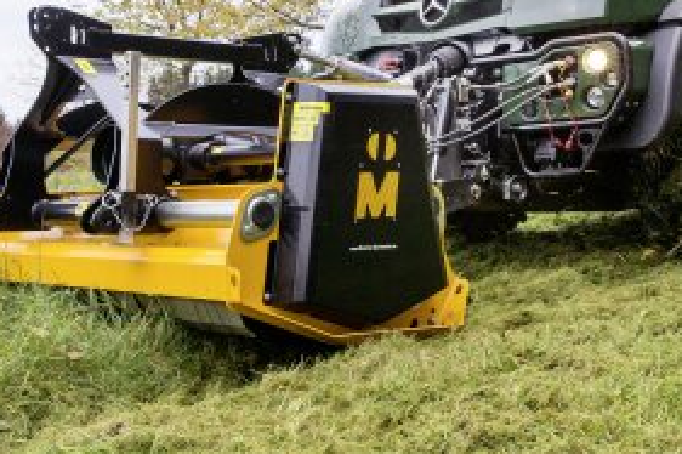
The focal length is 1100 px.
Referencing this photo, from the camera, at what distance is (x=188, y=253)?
12.3ft

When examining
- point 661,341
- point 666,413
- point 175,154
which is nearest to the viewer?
point 666,413

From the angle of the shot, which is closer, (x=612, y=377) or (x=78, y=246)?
(x=612, y=377)

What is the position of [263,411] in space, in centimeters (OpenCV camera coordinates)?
(-22, 53, 327)

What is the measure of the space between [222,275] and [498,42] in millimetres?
2151

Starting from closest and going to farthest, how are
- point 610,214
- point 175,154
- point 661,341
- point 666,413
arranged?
1. point 666,413
2. point 661,341
3. point 175,154
4. point 610,214

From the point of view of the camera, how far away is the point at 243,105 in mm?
4771

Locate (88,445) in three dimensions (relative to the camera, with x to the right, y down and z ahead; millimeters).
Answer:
(-660, 567, 3012)

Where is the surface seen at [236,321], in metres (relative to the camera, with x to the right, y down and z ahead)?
(-0.34, 0.30, 3.66)

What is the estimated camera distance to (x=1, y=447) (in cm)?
326

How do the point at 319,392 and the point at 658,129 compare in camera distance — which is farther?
the point at 658,129

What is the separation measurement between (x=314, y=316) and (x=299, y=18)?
11683 millimetres

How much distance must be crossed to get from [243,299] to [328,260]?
324 millimetres

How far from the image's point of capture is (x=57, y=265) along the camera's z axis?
427 cm

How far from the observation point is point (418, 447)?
282 cm

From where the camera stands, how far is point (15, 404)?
3.50 metres

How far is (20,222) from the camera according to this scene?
4886mm

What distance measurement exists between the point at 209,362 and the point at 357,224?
2.40 feet

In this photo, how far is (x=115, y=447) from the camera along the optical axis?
300cm

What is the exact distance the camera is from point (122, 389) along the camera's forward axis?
12.2 ft

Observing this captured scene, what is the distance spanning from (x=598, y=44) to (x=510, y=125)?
1.75 ft

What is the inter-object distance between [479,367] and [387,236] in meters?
0.67

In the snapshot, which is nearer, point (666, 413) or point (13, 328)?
point (666, 413)
